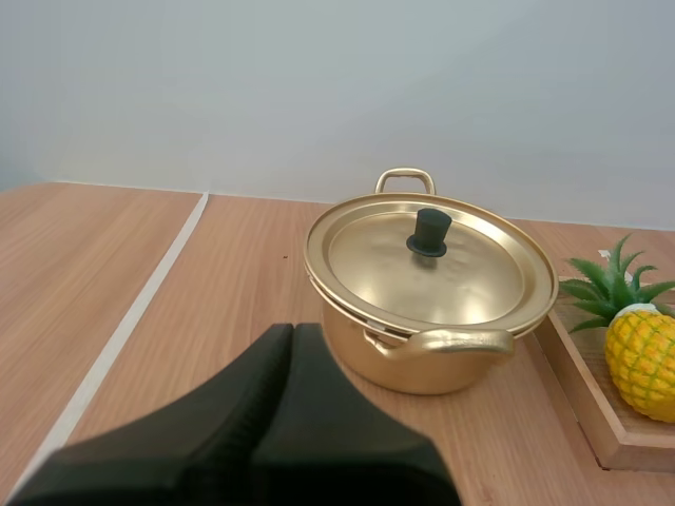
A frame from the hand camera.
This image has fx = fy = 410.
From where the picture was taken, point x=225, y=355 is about 292 mm away.
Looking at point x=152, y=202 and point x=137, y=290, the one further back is point x=152, y=202.
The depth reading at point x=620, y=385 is 259 mm.
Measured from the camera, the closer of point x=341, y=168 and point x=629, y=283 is point x=629, y=283.
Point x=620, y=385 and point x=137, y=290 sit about 363 mm from each other.
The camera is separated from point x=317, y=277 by 257 mm.
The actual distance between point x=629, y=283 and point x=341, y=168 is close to 302 mm.
